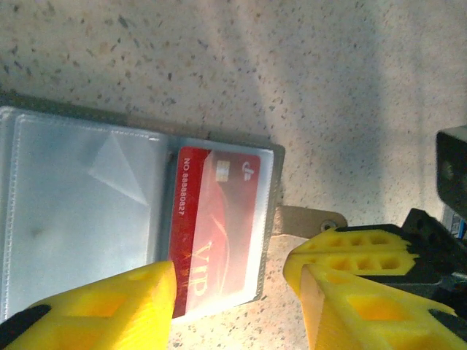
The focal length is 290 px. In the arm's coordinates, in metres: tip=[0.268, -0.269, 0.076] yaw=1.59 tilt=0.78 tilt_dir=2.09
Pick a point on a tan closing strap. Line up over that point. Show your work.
Tan closing strap: at (310, 219)
Going straight down, the gripper lands at: (162, 235)
Error right in the picture: about 0.103 m
Error up in the picture: about -0.008 m (measured parallel to the ground, though from here the point appears above the landing spot)
Picture right, in the arm's axes = (cos(yaw), sin(yaw)) = (cos(1.59), sin(1.59)) = (-0.019, 1.000)
Picture up, in the arm's axes = (-sin(yaw), cos(yaw)) = (-1.000, -0.019)
Move = error right * picture right + error up * picture up = 0.103 * (-0.019, 1.000) + (-0.008) * (-1.000, -0.019) = (0.006, 0.103) m
Target = tip + move = (0.268, -0.269) + (0.006, 0.103) = (0.274, -0.166) m
Distance to move = sqrt(0.006^2 + 0.103^2) = 0.103 m
Lined up to begin with (within 0.02 m)? 0.103 >= 0.02, so no
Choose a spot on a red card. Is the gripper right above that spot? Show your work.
Red card: at (219, 219)
Going straight down, the gripper lands at: (162, 235)
Error right in the picture: about 0.033 m
Error up in the picture: about 0.002 m
Picture right, in the arm's axes = (cos(yaw), sin(yaw)) = (cos(1.59), sin(1.59)) = (-0.019, 1.000)
Picture up, in the arm's axes = (-sin(yaw), cos(yaw)) = (-1.000, -0.019)
Move = error right * picture right + error up * picture up = 0.033 * (-0.019, 1.000) + 0.002 * (-1.000, -0.019) = (-0.003, 0.033) m
Target = tip + move = (0.268, -0.269) + (-0.003, 0.033) = (0.265, -0.236) m
Distance to move = sqrt((-0.003)^2 + 0.033^2) = 0.033 m
Lined up (within 0.02 m)? 0.033 >= 0.02, so no
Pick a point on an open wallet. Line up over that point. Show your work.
Open wallet: at (80, 211)
Going straight down, the gripper lands at: (162, 235)
Error right in the picture: about -0.033 m
Error up in the picture: about 0.016 m
Picture right, in the arm's axes = (cos(yaw), sin(yaw)) = (cos(1.59), sin(1.59)) = (-0.019, 1.000)
Picture up, in the arm's axes = (-sin(yaw), cos(yaw)) = (-1.000, -0.019)
Move = error right * picture right + error up * picture up = -0.033 * (-0.019, 1.000) + 0.016 * (-1.000, -0.019) = (-0.015, -0.033) m
Target = tip + move = (0.268, -0.269) + (-0.015, -0.033) = (0.253, -0.302) m
Distance to move = sqrt((-0.015)^2 + (-0.033)^2) = 0.036 m
Lined up to begin with (within 0.02 m)? 0.036 >= 0.02, so no
